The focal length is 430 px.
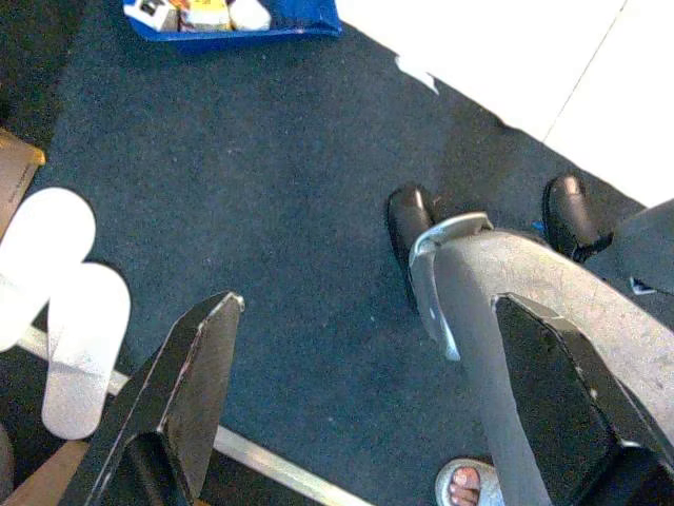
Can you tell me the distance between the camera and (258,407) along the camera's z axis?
64.7 centimetres

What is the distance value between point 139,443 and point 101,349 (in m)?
0.642

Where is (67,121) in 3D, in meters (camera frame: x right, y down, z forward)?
(-0.386, -0.177, 0.604)

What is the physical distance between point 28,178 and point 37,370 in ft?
0.896

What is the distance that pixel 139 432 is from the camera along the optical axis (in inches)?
2.57

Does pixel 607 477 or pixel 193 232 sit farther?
pixel 193 232

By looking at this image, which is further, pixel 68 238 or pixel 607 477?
pixel 68 238

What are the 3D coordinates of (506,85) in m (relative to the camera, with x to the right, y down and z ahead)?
(0.251, -0.244, 0.649)

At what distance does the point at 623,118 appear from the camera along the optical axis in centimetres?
66.5

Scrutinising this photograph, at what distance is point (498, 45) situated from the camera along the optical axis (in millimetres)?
645

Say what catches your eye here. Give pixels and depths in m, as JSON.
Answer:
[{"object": "dark mat", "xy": [317, 265], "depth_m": 0.642}]

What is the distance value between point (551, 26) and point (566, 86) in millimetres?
93

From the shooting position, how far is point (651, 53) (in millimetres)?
664

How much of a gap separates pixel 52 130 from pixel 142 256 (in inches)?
8.51

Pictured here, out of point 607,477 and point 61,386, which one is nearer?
point 607,477

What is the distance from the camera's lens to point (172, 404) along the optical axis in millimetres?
70

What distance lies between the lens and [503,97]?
25.58 inches

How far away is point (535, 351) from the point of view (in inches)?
3.63
